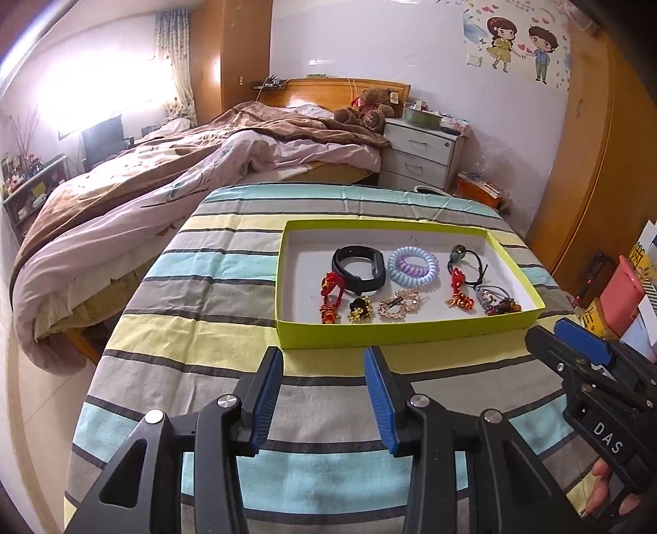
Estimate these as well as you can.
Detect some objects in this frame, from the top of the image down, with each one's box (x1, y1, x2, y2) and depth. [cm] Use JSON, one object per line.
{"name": "brown teddy bear", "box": [334, 87, 394, 134], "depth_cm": 121.1}
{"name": "white nightstand", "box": [379, 119, 465, 191], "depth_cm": 112.5}
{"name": "green shallow box", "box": [275, 218, 545, 349], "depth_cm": 29.4}
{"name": "black hair tie", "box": [448, 244, 488, 287], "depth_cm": 28.6}
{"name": "black smart band", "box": [332, 245, 386, 296], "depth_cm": 23.3}
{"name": "spiral hair tie", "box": [387, 246, 439, 287], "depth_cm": 26.5}

